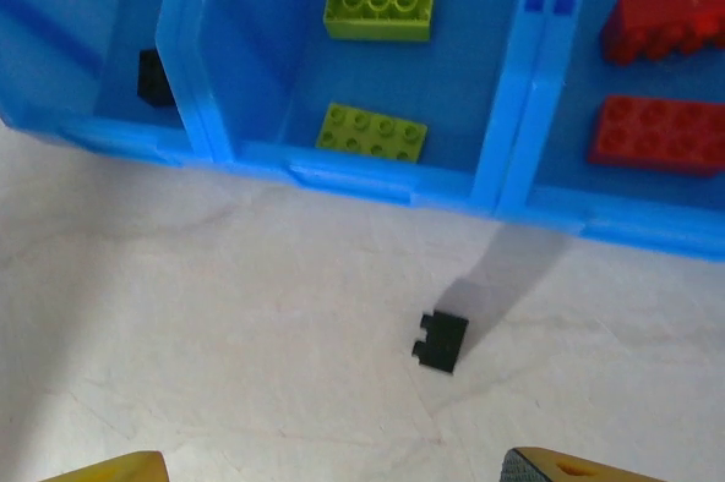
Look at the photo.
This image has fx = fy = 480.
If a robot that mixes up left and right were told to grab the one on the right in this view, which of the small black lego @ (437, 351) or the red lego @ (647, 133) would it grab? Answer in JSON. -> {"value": "the small black lego"}
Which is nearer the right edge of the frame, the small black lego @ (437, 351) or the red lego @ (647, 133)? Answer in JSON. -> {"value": "the red lego"}
